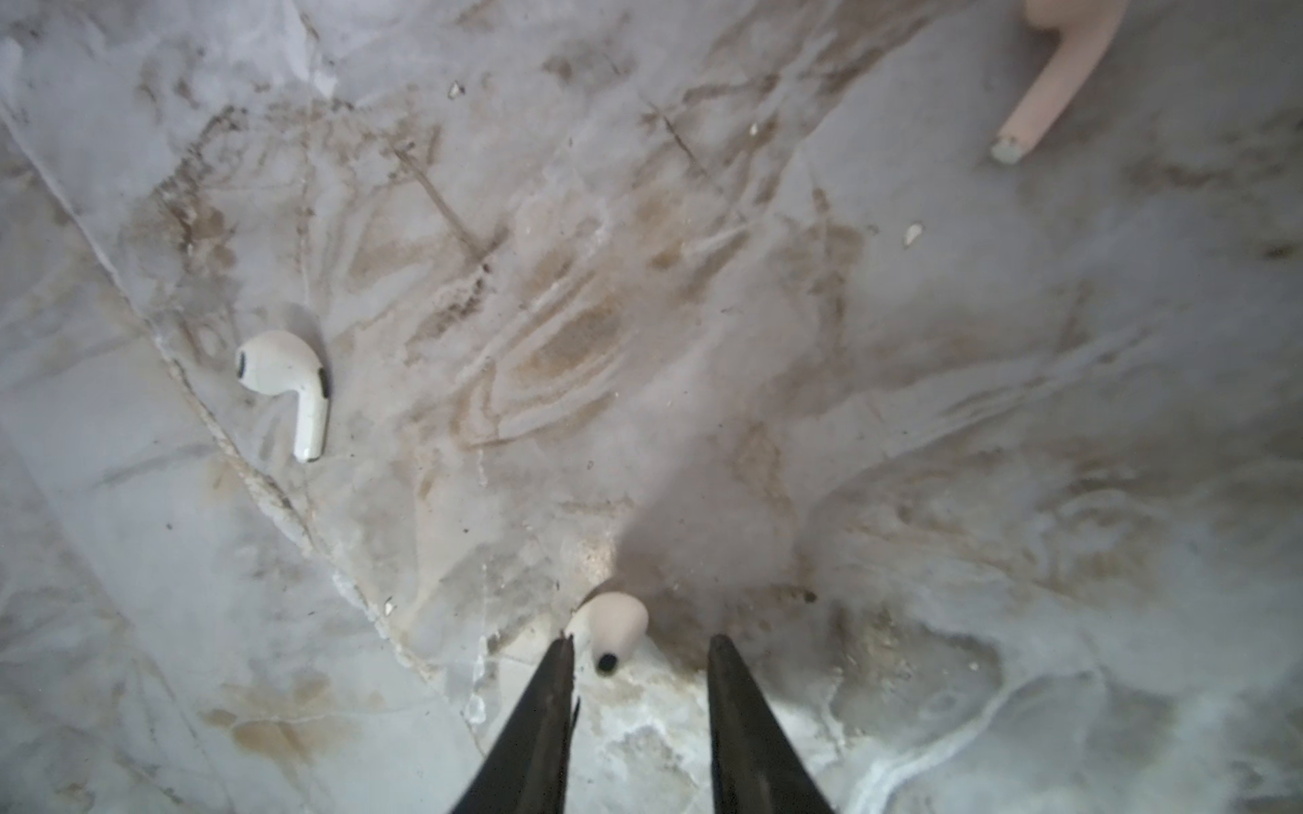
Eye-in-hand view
[request] Does the pale pink earbud near (x=1079, y=49) need to be pushed right or left to be horizontally centred in the photo?
A. right
B. left
[reply] B.
[request] In the camera view, which way is the smooth white teardrop earbud near (x=617, y=614) from the pale pink earbud near (x=1079, y=49): left or right?
A. right
B. left
[reply] B.
[request] Which direction on screen, down or up, brings the pale pink earbud near (x=1079, y=49) to the smooth white teardrop earbud near (x=617, y=614)?
A. up
B. down
[reply] B.
[request] In this gripper camera view, is the smooth white teardrop earbud near (x=617, y=614) too wide to fit between fingers that open to 3 cm?
A. No
B. Yes
[reply] A.
